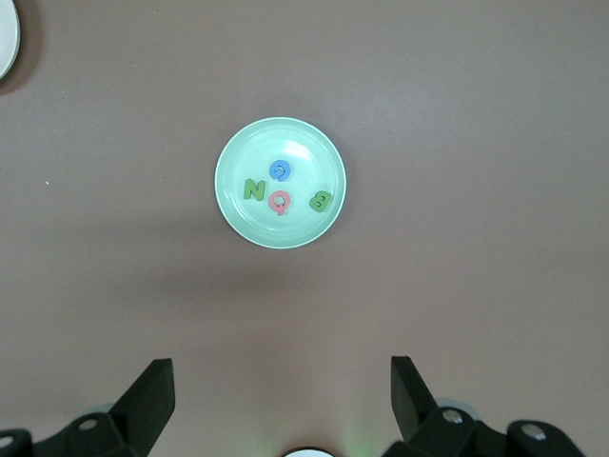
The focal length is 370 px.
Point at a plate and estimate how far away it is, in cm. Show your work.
Pixel: (237, 215)
Opposite edges: (214, 183), (346, 183)
Span in pixels = 346 − 214 = 132 px
Physical span ≈ 20.0 cm
Depth = focal length × physical span ÷ span in pixels = 370 × 20.0 ÷ 132 = 56.1 cm
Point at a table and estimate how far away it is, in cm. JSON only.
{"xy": [281, 382], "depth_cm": 64.6}
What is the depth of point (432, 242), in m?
0.597
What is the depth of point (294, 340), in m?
0.630
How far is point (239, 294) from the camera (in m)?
0.616
